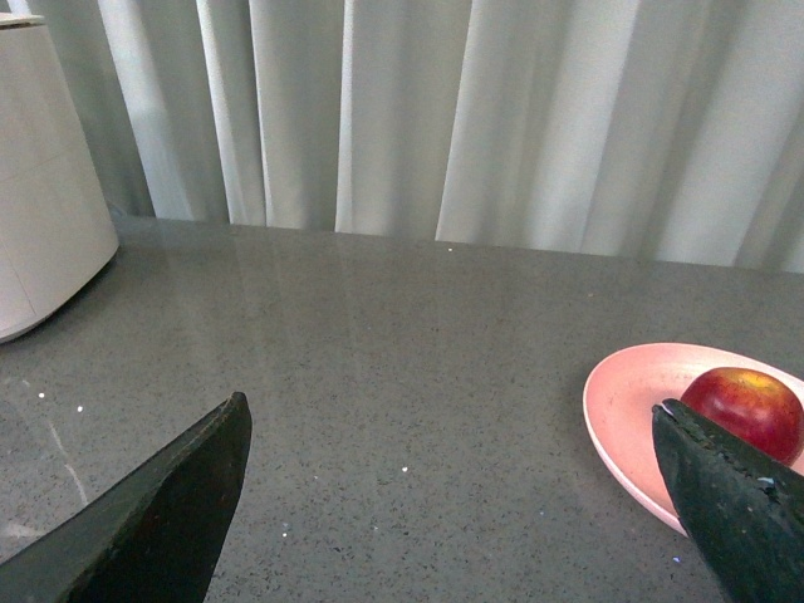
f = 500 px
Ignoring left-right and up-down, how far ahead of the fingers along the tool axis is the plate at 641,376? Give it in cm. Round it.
29 cm
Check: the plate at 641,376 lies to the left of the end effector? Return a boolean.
False
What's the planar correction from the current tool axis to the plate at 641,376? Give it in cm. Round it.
Right by 22 cm, down by 22 cm
